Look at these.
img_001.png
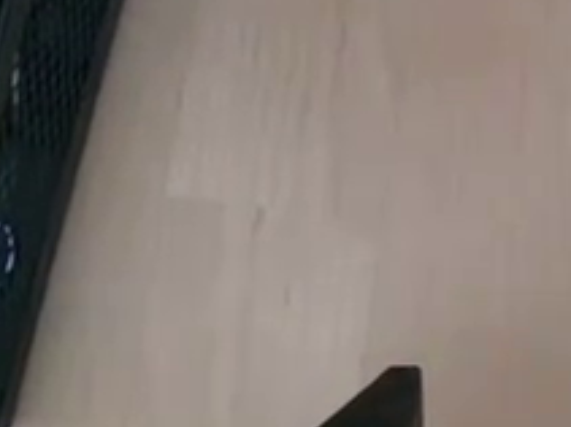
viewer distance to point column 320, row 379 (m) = 0.18
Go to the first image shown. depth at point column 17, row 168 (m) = 0.18
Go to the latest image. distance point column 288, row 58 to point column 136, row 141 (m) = 0.04
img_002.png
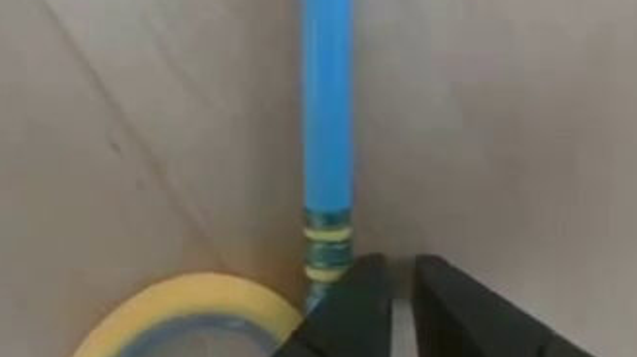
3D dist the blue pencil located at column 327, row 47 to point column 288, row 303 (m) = 0.04
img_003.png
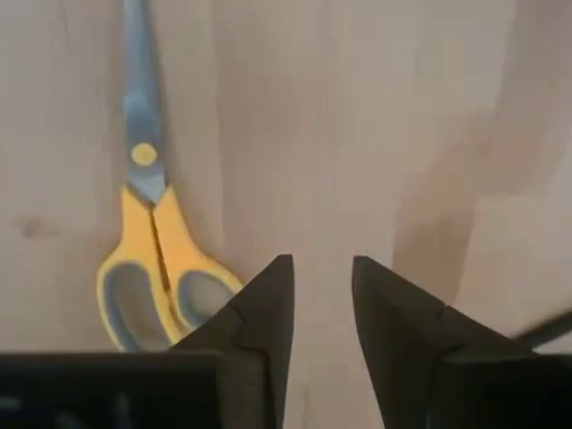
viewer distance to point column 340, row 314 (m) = 0.23
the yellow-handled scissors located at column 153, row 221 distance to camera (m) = 0.19
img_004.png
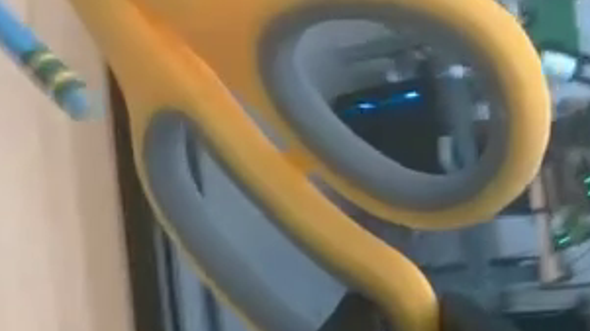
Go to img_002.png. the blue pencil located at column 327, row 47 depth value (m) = 0.09
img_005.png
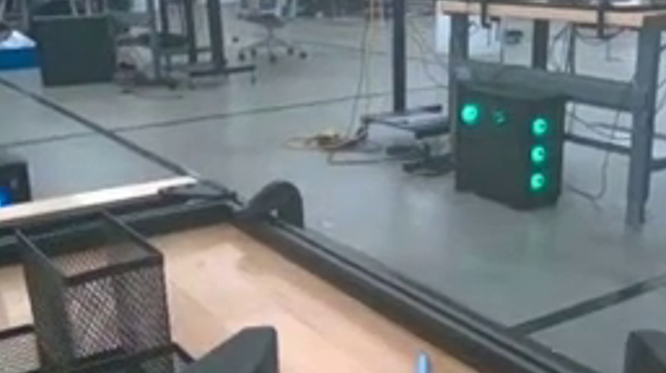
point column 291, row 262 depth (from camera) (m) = 0.72
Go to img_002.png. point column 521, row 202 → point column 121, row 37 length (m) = 0.07
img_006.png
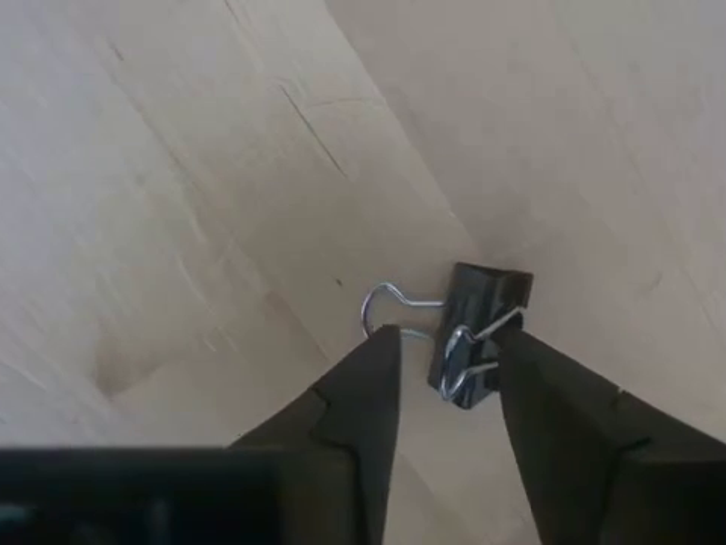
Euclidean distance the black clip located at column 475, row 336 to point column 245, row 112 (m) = 0.07
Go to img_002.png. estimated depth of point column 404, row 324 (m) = 0.11
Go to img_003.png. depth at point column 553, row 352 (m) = 0.27
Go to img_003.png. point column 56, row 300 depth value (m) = 0.20
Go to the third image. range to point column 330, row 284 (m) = 0.22
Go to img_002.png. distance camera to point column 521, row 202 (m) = 0.10
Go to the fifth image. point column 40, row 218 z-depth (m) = 0.81
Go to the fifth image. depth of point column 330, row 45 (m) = 5.47
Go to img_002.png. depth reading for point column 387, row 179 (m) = 0.10
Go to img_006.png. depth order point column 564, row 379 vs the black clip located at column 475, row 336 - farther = black clip located at column 475, row 336
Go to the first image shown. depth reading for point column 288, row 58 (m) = 0.19
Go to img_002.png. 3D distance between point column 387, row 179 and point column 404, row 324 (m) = 0.03
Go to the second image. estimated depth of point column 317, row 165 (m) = 0.10
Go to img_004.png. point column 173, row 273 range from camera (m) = 0.36
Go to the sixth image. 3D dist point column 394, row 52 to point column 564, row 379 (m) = 0.08
